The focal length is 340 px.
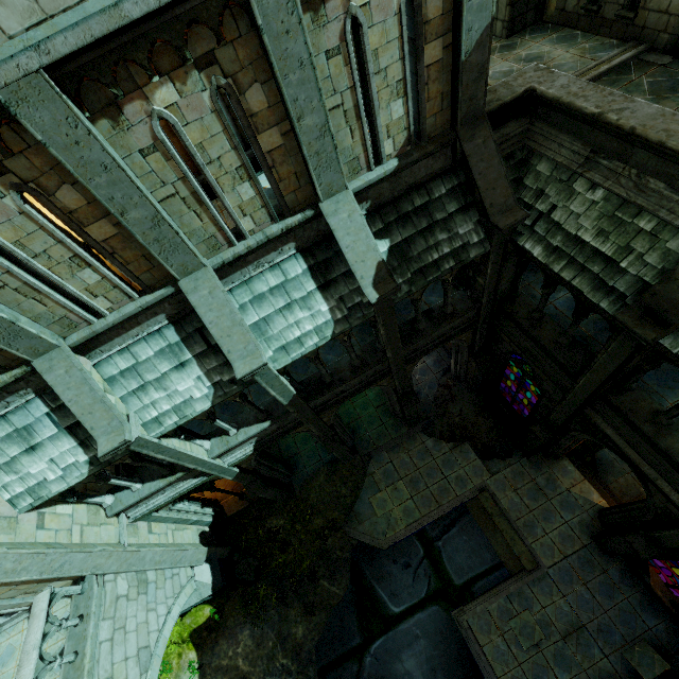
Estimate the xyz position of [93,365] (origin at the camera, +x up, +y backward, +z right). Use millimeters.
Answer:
(-560, -7316, -5293)

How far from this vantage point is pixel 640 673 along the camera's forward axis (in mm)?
9641

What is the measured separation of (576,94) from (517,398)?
1128 cm

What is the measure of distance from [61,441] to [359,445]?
10606mm

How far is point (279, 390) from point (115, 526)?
667 centimetres

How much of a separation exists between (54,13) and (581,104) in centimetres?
824

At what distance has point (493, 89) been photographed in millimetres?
7430

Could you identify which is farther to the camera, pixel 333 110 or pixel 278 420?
pixel 278 420

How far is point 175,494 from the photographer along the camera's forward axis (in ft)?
34.5

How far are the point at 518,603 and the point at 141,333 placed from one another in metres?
14.2

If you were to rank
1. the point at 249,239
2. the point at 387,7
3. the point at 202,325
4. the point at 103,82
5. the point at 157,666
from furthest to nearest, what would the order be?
the point at 157,666 → the point at 202,325 → the point at 249,239 → the point at 387,7 → the point at 103,82

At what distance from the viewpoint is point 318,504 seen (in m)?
14.2

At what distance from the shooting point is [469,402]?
14.7 meters

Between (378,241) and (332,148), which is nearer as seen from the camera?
(332,148)

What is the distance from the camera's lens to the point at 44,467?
7633mm

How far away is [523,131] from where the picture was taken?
25.3 ft

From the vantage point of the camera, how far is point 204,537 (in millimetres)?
13492

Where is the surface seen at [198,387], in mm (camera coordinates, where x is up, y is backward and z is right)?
(-1109, -7797, -3228)

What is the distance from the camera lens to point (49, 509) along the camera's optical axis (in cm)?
845

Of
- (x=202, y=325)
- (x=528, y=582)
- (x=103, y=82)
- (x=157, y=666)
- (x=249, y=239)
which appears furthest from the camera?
(x=528, y=582)

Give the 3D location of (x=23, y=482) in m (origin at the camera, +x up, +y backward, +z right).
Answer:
(-3.21, -7.64, -7.10)

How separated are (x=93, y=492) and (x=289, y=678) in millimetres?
9455

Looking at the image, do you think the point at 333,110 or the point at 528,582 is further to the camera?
the point at 528,582
